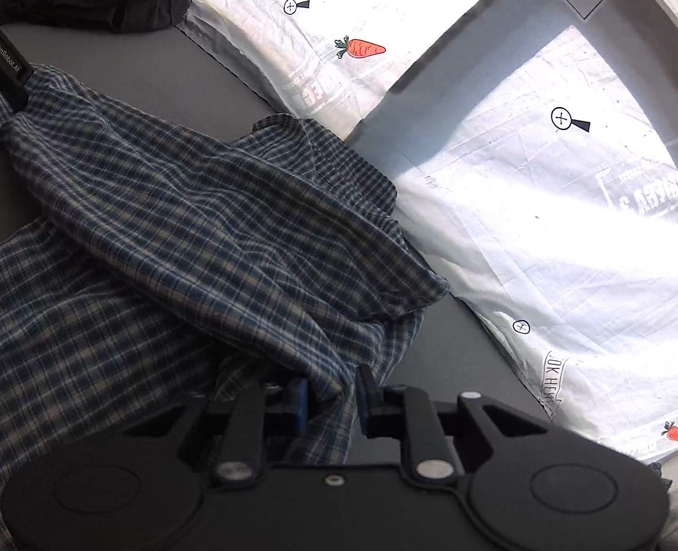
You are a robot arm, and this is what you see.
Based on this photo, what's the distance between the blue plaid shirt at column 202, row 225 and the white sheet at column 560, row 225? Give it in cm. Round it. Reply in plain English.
The distance separating the blue plaid shirt at column 202, row 225 and the white sheet at column 560, row 225 is roughly 40 cm.
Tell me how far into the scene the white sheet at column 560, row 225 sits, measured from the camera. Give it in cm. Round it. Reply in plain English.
In this image, the depth of the white sheet at column 560, row 225 is roughly 36 cm.
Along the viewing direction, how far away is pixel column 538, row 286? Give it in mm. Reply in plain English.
From where the picture was taken, pixel column 538, row 286 is about 416 mm away.
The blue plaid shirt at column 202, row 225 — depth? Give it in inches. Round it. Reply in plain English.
From the lens, the blue plaid shirt at column 202, row 225 is about 7 in away.
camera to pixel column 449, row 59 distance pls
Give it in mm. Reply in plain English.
In camera coordinates, pixel column 449, row 59 has a depth of 335 mm.
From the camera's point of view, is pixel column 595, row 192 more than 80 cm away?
no
